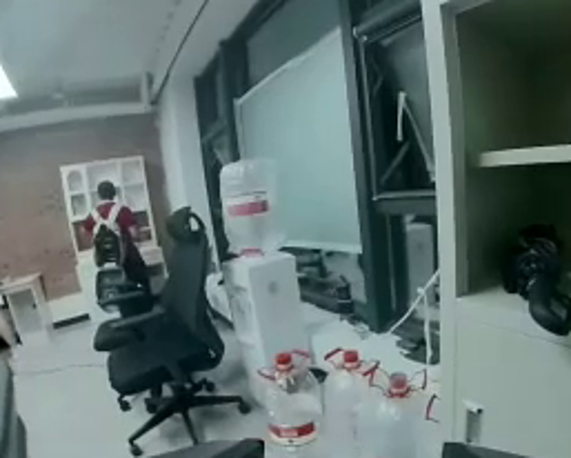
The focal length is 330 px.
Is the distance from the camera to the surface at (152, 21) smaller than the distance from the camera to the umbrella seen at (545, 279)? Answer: no
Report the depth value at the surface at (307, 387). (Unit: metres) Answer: roughly 1.277 m
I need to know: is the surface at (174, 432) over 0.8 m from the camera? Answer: yes
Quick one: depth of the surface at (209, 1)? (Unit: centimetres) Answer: roughly 247.2 cm
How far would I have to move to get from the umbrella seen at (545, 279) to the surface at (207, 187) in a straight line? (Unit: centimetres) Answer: roughly 391.6 cm
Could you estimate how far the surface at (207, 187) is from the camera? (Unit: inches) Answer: roughly 158.4 in
